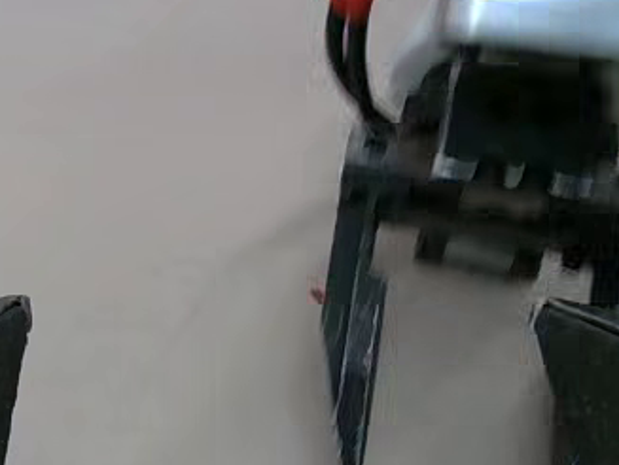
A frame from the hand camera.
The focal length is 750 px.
1. Which lies at a shorter distance from the camera: pixel (144, 373) or pixel (572, 422)?
Pixel (572, 422)
2. Camera distance of pixel (282, 259)?
0.23 m
3. Taking depth into account, what's the distance between pixel (144, 373) and pixel (146, 447)?
0.02 m
4. Estimate depth: pixel (146, 447).
0.19 m
5. Work out how far pixel (214, 443) is from the camera's viewpoint.
0.20 m
